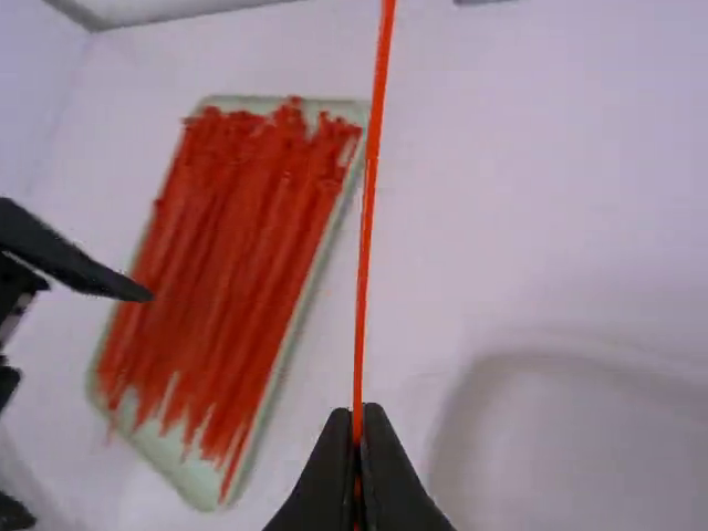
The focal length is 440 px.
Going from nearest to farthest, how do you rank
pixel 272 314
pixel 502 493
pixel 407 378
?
pixel 502 493 < pixel 407 378 < pixel 272 314

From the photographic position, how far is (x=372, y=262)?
34.2cm

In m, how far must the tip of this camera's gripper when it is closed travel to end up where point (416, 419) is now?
0.213

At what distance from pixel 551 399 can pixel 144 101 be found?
24.54 inches

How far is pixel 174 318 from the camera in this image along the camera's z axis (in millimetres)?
444

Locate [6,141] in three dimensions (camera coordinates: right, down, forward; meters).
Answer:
(-0.575, -0.213, 0.707)

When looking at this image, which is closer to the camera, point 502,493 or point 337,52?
point 502,493

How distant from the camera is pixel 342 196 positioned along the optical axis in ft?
1.191

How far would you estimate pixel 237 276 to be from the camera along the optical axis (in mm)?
409

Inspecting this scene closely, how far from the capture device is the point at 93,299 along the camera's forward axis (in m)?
0.540

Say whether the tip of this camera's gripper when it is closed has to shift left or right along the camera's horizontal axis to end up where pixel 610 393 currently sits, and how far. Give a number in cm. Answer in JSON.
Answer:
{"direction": "right", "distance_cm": 14.0}

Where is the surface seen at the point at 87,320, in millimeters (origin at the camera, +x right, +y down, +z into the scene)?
(-333, 62, 535)

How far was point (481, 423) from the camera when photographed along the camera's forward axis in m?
0.270

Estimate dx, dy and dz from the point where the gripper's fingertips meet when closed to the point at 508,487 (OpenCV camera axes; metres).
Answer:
(0.089, 0.092, 0.158)

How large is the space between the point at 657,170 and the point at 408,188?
16.3 cm

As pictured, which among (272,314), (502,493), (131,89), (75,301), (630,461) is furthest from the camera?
(131,89)

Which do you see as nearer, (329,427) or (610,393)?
(329,427)

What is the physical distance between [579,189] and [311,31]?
1.076 ft

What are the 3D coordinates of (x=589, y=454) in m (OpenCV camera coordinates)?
(0.128, 0.101, 0.236)

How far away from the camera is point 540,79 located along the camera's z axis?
0.307m

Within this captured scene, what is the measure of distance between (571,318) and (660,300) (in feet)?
0.153

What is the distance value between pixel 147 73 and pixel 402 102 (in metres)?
0.443

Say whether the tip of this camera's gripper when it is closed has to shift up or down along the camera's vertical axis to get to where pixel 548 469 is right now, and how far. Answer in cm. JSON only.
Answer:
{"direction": "down", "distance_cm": 7.8}

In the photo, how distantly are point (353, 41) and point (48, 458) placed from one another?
58.0 centimetres

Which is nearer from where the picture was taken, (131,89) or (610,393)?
(610,393)

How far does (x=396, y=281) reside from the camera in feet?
1.074

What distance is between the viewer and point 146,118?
586mm
